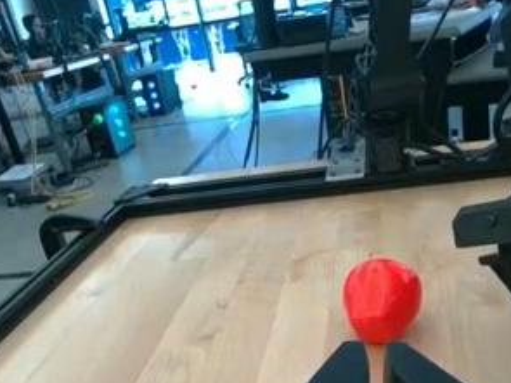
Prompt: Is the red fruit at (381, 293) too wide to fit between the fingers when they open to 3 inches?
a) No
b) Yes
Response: a) No

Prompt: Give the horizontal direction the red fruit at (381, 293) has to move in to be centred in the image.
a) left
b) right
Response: a) left

